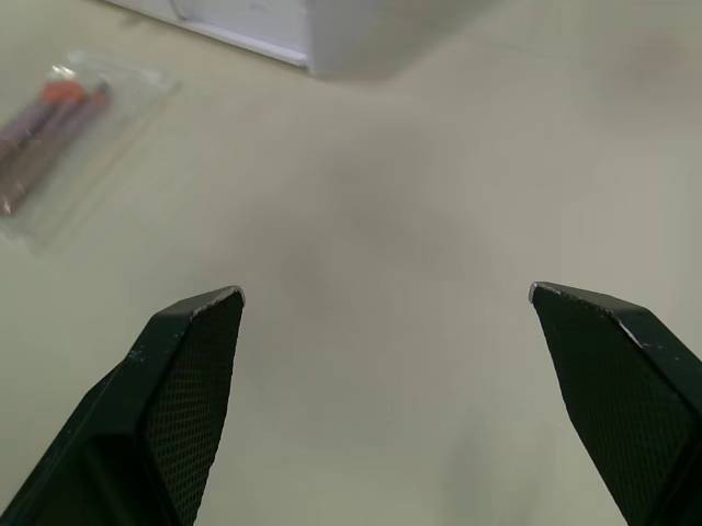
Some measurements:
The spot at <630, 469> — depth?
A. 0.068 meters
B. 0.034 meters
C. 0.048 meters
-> A
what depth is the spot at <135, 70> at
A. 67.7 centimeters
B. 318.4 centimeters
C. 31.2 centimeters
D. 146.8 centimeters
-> C
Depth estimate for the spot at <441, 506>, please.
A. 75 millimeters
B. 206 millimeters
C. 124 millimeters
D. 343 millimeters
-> C
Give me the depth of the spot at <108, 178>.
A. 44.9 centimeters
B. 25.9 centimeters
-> B
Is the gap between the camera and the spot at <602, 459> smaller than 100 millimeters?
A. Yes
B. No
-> A
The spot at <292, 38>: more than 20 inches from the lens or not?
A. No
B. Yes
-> A
